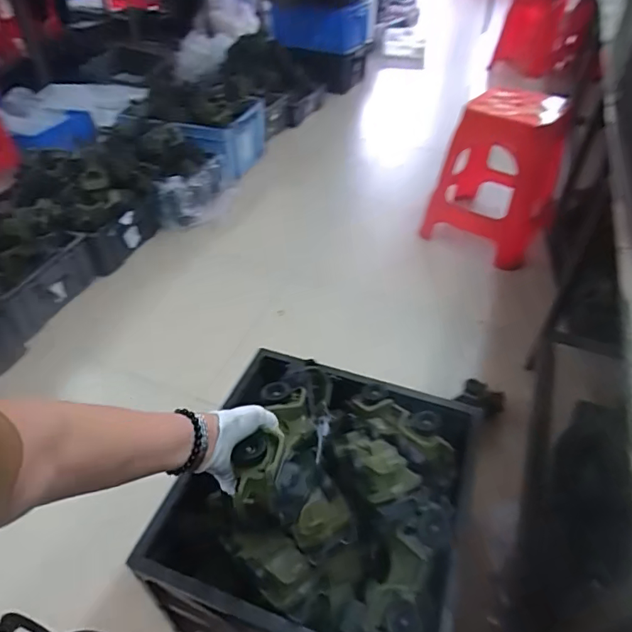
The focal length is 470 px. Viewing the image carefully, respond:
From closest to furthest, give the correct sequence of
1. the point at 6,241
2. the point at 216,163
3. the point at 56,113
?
the point at 6,241 → the point at 216,163 → the point at 56,113

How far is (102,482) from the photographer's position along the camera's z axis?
0.401 meters

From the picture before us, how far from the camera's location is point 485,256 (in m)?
1.752

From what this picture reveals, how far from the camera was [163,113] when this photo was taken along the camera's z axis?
1.885m

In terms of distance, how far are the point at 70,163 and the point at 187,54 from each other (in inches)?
49.50

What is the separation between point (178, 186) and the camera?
1.708m

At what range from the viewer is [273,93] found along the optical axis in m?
2.623

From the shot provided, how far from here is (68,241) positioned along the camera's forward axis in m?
1.455

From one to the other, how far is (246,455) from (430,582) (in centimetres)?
30.5

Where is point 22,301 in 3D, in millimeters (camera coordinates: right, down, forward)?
(-829, -40, 1341)

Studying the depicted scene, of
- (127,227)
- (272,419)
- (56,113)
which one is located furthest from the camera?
(56,113)

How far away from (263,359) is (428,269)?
3.880 feet

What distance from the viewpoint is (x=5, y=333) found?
3.971 feet

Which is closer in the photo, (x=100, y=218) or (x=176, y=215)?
(x=100, y=218)

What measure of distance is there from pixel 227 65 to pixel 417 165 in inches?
42.77

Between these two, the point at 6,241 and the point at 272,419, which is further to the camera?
the point at 6,241

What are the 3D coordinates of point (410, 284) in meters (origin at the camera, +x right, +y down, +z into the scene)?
(0.390, -0.128, 1.958)

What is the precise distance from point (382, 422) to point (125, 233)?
47.84 inches

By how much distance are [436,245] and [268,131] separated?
3.996 ft

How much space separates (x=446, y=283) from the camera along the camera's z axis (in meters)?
1.893

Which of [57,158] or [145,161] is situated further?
[145,161]

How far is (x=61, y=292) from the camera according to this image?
1453 mm

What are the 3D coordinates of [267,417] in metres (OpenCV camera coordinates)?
(-0.061, 0.129, 0.601)
